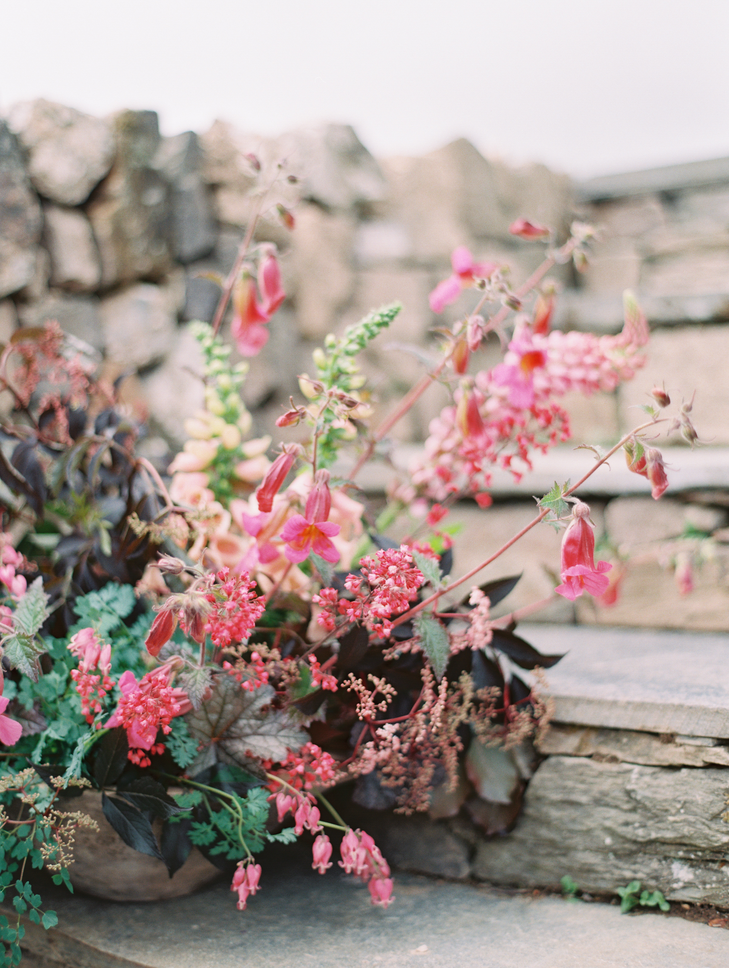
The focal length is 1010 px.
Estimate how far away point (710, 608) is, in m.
1.170
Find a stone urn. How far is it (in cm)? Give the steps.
Pixel: (127, 863)
Opposite edges: (74, 844), (196, 889)
Size in the image = sqrt((196 - 74)**2 + (889 - 844)**2) = 130 px
True size ~ 10.1 cm
Distance from the camera = focal length * true size / size in the image = 1010 * 10.1 / 130 = 78.5 cm
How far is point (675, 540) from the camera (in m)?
1.168
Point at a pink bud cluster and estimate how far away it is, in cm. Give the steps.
Pixel: (523, 405)
Opposite edges: (414, 482), (643, 317)
Size in the image = sqrt((643 - 414)**2 + (482 - 317)**2) = 282 px
True size ~ 24.4 cm
Distance from the camera = focal length * true size / size in the image = 1010 * 24.4 / 282 = 87.4 cm
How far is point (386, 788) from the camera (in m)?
0.804
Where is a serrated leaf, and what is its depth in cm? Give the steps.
Pixel: (244, 724)
Opposite edges: (189, 713), (306, 741)
Size in the image = sqrt((306 - 189)**2 + (741 - 713)**2) = 120 px
True size ~ 8.8 cm
Distance from the camera = focal length * true size / size in the image = 1010 * 8.8 / 120 = 74.1 cm
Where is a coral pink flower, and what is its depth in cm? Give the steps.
Pixel: (581, 558)
Opposite edges: (578, 500), (579, 596)
Size in the image = sqrt((579 - 578)**2 + (596 - 500)**2) = 96 px
True size ~ 6.3 cm
Distance from the camera = focal length * true size / size in the image = 1010 * 6.3 / 96 = 66.3 cm
